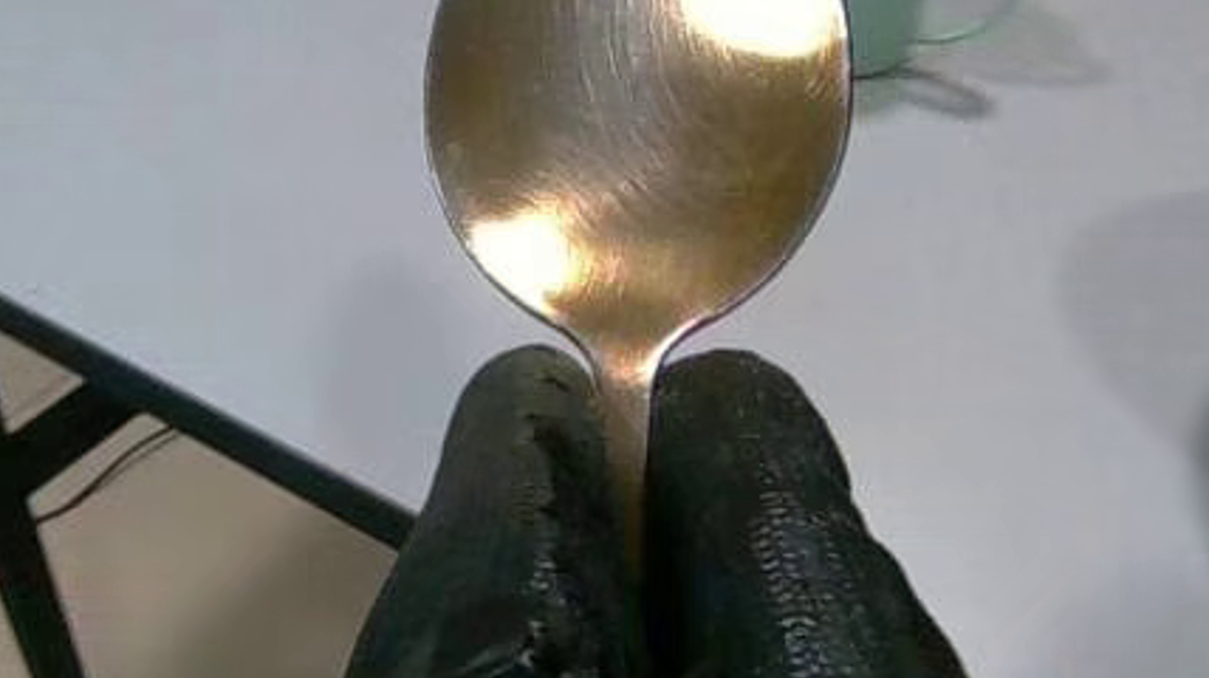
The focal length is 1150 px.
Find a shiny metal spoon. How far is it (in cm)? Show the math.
Location: (636, 57)
Endpoints: (432, 36), (804, 233)
Size in pixels = sqrt((804 - 432)^2 + (233 - 36)^2) = 421 px
Real size ≈ 4.2 cm
Depth = focal length * real size / size in pixels = 1150 * 4.2 / 421 = 11.5 cm
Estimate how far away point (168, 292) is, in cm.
30.0
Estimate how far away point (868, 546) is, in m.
0.069
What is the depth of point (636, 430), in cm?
10.4
